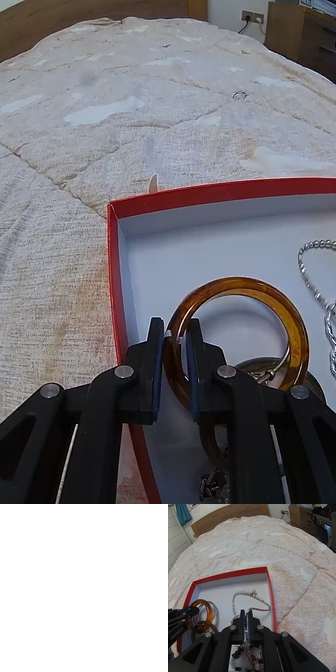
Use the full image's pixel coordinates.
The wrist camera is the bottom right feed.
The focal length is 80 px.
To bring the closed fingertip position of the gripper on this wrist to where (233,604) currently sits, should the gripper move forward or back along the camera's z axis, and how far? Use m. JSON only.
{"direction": "forward", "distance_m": 0.032}

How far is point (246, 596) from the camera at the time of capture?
0.166m

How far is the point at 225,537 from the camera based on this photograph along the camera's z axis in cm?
52.8

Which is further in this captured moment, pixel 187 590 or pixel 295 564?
pixel 187 590

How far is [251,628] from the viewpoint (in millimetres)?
77

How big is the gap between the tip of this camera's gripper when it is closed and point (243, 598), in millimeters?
43

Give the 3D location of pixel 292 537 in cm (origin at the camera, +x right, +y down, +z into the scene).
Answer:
(21.1, -25.8, 30.5)

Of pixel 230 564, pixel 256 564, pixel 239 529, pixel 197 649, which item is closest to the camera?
pixel 197 649

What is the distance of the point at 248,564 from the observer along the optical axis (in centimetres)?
22.2

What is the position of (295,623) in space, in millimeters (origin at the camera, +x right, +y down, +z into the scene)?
(75, 59, 110)

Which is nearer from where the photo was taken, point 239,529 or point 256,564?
point 256,564

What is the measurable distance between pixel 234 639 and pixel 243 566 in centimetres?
19.6

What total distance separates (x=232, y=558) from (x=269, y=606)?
22.3cm

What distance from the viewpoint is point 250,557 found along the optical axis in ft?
0.820

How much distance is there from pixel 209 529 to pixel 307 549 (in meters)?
1.741

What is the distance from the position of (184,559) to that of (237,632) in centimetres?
85.2

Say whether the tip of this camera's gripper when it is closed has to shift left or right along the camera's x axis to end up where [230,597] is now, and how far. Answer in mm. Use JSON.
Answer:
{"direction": "left", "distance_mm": 39}

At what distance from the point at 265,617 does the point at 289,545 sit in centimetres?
27.9

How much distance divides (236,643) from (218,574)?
5.89 inches

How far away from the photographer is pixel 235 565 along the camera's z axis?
24.2cm

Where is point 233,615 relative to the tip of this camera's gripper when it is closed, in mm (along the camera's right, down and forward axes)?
(-27, 13, 19)

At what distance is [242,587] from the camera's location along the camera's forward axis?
17.8cm

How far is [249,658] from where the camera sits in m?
0.094

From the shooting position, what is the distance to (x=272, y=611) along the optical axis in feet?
0.370

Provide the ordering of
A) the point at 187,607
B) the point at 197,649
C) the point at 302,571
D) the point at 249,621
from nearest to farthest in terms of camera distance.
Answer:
the point at 197,649 < the point at 249,621 < the point at 187,607 < the point at 302,571

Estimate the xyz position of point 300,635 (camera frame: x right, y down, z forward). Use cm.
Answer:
(8.0, 7.5, 9.4)

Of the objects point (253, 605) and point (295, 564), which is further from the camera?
point (295, 564)
